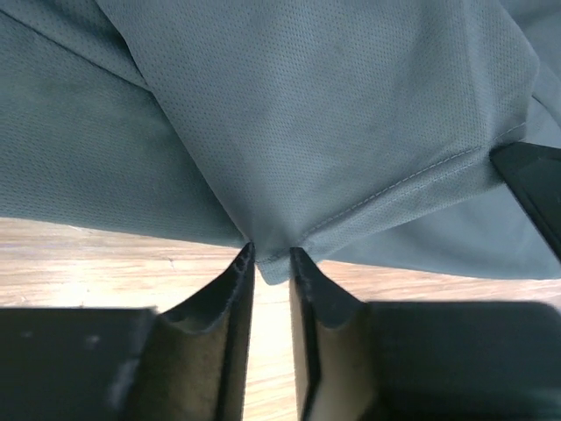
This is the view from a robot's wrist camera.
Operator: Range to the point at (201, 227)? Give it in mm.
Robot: I'd estimate 148 mm.
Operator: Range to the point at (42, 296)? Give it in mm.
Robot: I'd estimate 139 mm.
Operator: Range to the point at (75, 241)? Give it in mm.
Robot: I'd estimate 133 mm.
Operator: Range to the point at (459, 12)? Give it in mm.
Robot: I'd estimate 124 mm.
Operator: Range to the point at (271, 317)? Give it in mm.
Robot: I'd estimate 217 mm.
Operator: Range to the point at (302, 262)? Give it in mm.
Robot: I'd estimate 125 mm.
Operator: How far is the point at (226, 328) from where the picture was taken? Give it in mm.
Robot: Approximately 68 mm.
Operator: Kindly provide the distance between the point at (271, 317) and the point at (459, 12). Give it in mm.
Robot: roughly 182 mm
